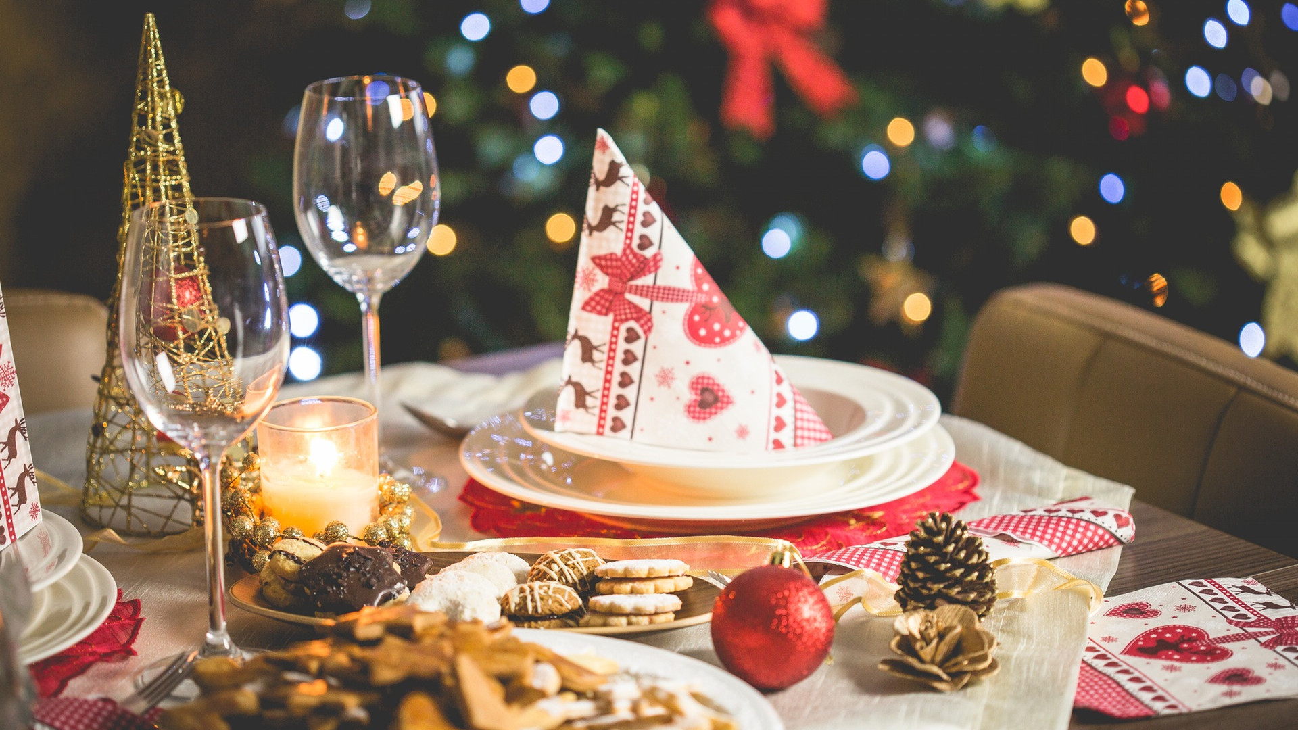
Between the plate of cookies at <475, 589> and the stacked white plate at <729, 480>, who has larger size in reality? Use a full sentence.
Measured along its longest side, the larger of the plate of cookies at <475, 589> and the stacked white plate at <729, 480> is the stacked white plate.
Guess how far the plate of cookies at <475, 589> is from the lens. Use a full sentence.
Seen from the camera, the plate of cookies at <475, 589> lies at a depth of 71.7 centimeters.
how long is the white dinner plate at <666, 500>
Use a full sentence.
The estimate for the length of the white dinner plate at <666, 500> is 27.1 centimeters.
Camera-to-red placemat at <802, 535> range? Use a full sentence.
Looking through the camera, the red placemat at <802, 535> is about 86.1 centimeters away.
how far is the plate of cookies at <475, 589> from the red placemat at <802, 535> in real life
Use a full sentence.
The distance of the red placemat at <802, 535> from the plate of cookies at <475, 589> is about 21.7 centimeters.
